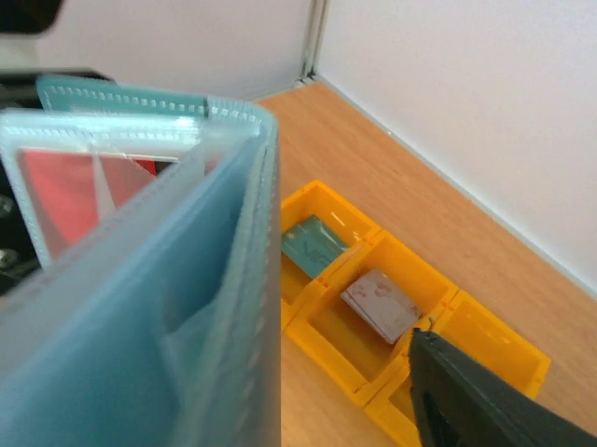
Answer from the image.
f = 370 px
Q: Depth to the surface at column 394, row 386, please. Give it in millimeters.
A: Looks like 375 mm.
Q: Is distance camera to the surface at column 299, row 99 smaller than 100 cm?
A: Yes
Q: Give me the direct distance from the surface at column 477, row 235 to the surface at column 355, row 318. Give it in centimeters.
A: roughly 28.0 cm
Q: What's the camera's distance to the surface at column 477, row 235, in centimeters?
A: About 61.2 cm from the camera.
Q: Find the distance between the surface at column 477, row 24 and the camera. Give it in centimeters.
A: Roughly 55.5 cm from the viewpoint.
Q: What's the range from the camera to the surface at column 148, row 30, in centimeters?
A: Estimated at 59.9 cm.
